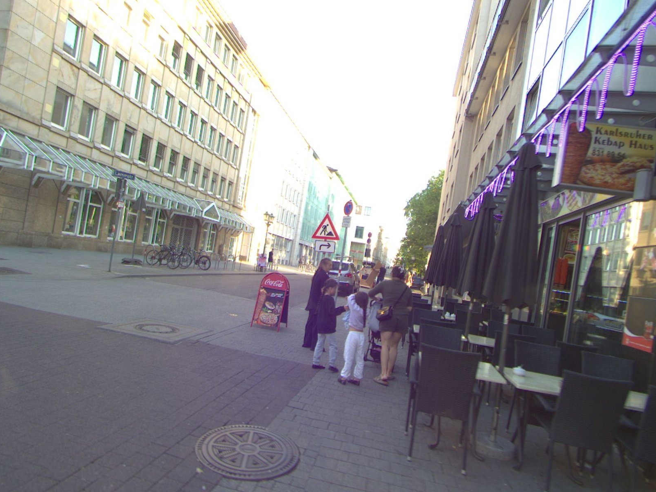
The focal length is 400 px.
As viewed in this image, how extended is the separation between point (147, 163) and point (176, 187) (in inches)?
128

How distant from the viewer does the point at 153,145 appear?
76.9 feet

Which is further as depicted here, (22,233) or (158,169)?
(158,169)

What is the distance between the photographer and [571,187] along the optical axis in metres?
4.58

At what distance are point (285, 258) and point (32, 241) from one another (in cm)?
3835

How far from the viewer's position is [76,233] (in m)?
18.9

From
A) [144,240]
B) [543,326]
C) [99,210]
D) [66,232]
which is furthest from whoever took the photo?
[144,240]

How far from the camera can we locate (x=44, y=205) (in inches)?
666

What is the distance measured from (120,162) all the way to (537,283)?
22146 mm

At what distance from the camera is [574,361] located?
4886mm

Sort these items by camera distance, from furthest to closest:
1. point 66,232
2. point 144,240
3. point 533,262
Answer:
1. point 144,240
2. point 66,232
3. point 533,262

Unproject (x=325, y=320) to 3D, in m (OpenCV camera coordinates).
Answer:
(-0.04, 0.98, 5.50)

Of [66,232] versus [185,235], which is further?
[185,235]

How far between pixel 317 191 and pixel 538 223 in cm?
6242

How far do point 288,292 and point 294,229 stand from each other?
4759 cm

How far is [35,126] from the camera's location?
1602 centimetres

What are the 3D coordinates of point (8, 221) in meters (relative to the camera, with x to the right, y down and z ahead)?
(-12.63, -0.93, 15.43)

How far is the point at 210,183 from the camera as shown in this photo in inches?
1215

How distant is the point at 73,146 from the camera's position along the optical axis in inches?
705

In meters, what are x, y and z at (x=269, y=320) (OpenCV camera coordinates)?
(-1.16, 1.41, 7.95)

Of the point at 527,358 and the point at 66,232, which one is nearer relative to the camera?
the point at 527,358

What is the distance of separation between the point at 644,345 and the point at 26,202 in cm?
1971

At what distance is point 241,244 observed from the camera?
41.7 meters
